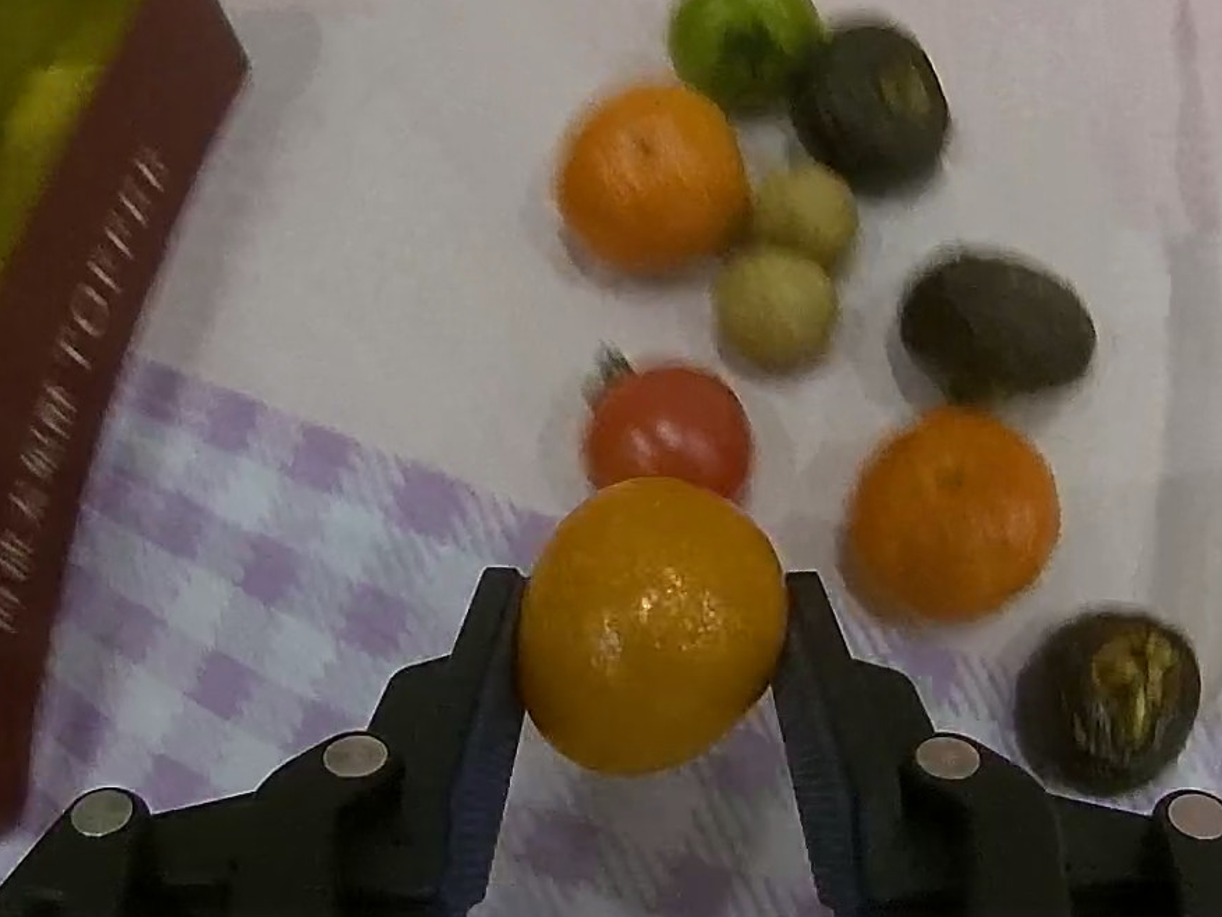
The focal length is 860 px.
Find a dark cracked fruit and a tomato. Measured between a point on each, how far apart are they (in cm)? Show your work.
Dark cracked fruit: pixel (1111, 697), depth ≈ 12.9 cm
Tomato: pixel (668, 432), depth ≈ 14.8 cm
Difference across the image ≈ 9.2 cm
Depth difference = 14.8 - 12.9 = 1.9 cm
Distance = √(difference across the image² + depth difference²) = √(9.2² + 1.9²) = 9.4 cm
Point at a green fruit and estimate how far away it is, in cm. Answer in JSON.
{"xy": [744, 31], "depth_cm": 18.6}
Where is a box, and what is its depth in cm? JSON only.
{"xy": [87, 390], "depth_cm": 17.0}
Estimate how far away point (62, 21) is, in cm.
21.8
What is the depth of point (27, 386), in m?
0.149
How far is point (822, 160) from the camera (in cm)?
19.0
